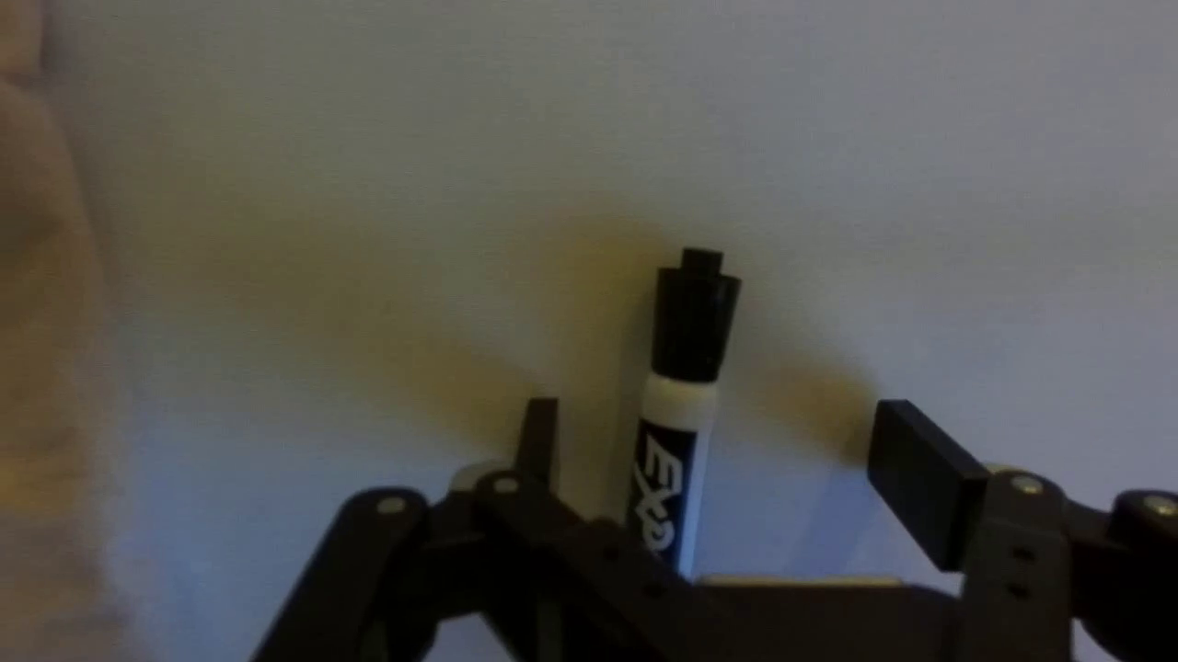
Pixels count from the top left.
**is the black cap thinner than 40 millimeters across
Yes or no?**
Yes.

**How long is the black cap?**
Approximately 29 millimeters.

